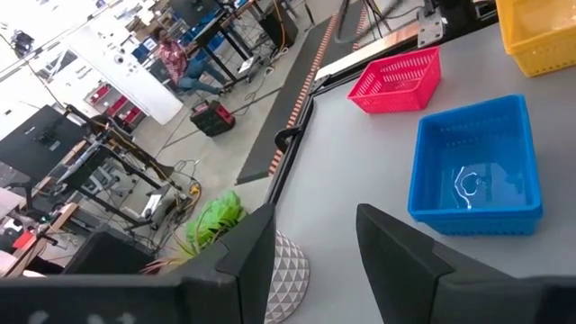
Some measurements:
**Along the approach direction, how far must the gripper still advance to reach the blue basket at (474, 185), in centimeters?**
23.7

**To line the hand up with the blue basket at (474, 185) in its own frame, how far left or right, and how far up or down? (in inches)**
8.7 to the right, then 3.7 down

